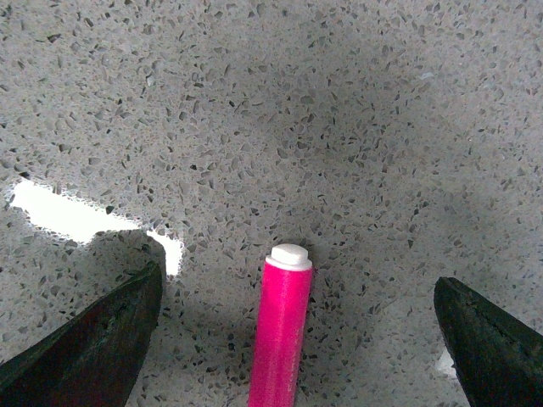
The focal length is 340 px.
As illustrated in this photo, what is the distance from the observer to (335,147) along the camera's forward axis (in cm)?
10.9

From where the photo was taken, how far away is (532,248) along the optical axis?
12.8 cm

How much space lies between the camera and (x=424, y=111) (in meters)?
0.12

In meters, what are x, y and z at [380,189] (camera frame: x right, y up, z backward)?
(0.037, 0.006, -0.113)

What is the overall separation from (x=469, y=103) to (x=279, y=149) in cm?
7.1

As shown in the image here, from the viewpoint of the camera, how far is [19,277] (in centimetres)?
9.4

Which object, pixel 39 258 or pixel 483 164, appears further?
pixel 483 164

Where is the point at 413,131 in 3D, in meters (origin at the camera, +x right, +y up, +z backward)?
(0.048, 0.026, -0.114)

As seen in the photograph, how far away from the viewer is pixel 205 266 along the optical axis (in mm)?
104

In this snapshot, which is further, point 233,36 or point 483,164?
point 483,164

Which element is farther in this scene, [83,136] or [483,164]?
[483,164]

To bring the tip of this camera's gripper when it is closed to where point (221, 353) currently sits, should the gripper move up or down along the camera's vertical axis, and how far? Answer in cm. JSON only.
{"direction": "down", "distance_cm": 2.4}

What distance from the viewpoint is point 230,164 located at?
10.3cm

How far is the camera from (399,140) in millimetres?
114

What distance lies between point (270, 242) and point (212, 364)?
0.04 meters

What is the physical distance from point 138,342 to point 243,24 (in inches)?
3.72

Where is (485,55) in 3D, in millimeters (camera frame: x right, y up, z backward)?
(76, 54, -118)

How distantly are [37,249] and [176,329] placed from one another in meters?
0.05

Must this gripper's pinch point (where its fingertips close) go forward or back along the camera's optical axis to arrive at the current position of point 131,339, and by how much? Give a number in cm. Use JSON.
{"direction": "back", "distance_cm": 1.9}

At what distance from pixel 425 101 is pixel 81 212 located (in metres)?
0.12

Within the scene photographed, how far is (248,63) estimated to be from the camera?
10.2 cm

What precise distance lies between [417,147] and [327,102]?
1.39 inches

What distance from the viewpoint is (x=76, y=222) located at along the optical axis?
0.10 metres

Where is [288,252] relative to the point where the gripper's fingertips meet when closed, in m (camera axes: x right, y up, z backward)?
(-0.003, 0.009, 0.000)

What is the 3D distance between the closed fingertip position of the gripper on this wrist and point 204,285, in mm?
29
